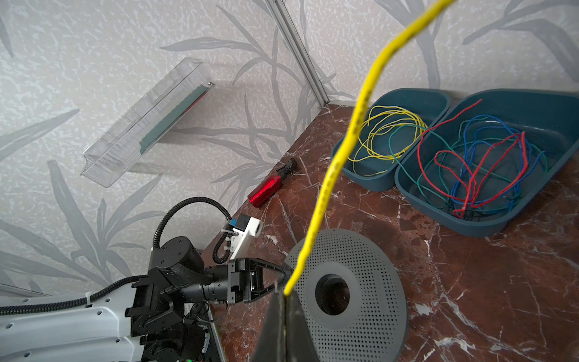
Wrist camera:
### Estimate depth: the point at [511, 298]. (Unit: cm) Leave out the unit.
26.5

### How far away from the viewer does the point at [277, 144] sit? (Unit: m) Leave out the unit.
0.795

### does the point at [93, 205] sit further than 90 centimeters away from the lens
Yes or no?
No.

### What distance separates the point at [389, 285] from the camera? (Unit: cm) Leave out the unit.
28.8

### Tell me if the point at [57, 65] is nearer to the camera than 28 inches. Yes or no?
Yes.

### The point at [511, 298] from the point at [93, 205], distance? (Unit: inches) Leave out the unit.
34.4

